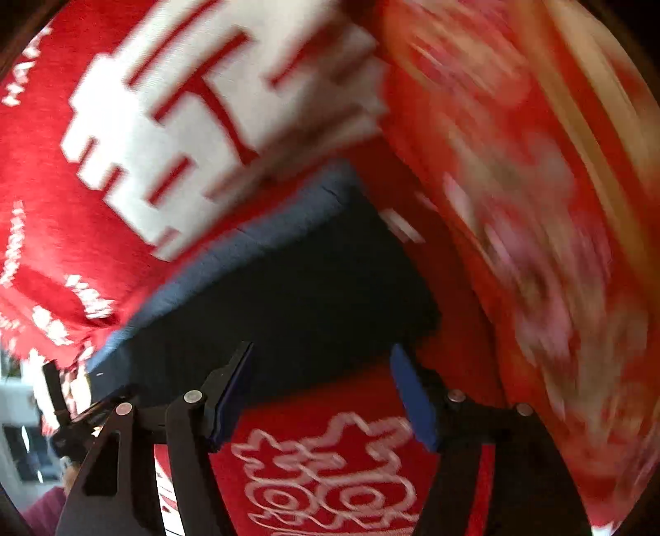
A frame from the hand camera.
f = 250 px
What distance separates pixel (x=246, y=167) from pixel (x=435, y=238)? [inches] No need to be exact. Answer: 7 inches
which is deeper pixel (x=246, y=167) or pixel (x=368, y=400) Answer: pixel (x=246, y=167)
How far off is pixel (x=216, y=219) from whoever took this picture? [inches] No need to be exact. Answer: 10 inches
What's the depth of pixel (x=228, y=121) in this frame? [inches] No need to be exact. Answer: 7 inches
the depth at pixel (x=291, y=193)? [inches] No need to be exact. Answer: 9 inches
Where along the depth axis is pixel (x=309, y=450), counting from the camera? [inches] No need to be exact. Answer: 7 inches
